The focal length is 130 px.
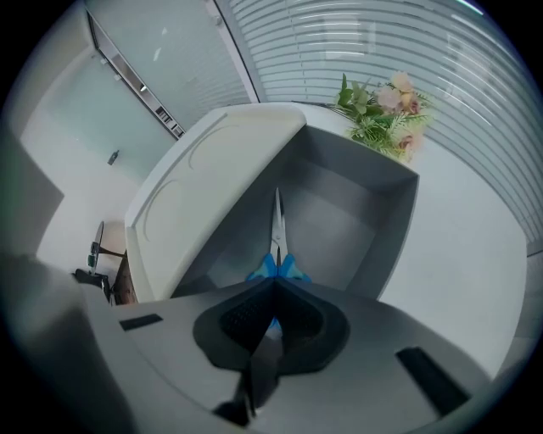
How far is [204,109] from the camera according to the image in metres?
0.54

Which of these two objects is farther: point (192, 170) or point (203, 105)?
point (203, 105)

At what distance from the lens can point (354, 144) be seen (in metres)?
0.10

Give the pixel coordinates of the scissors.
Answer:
(277, 227)

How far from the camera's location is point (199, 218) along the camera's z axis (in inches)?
3.81

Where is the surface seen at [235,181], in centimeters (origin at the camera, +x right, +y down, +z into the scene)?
(-2.9, -2.7, 10.0)

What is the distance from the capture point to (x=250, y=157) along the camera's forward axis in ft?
0.35

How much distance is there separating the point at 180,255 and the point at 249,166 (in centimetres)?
9.3

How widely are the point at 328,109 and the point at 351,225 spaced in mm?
261

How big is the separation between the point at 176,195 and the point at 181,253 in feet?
0.23

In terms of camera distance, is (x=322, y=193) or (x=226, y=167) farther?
(x=322, y=193)

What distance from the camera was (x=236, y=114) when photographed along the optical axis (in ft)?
0.51

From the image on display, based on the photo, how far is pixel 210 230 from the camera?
3.59 inches

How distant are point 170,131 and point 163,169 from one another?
1824mm

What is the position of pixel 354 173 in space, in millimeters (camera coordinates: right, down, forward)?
(96, -48, 130)

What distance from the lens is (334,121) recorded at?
0.20 metres

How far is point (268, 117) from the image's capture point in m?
0.13

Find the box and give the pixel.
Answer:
(373, 203)

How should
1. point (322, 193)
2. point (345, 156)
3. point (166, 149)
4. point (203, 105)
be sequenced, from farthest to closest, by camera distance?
point (166, 149), point (203, 105), point (322, 193), point (345, 156)
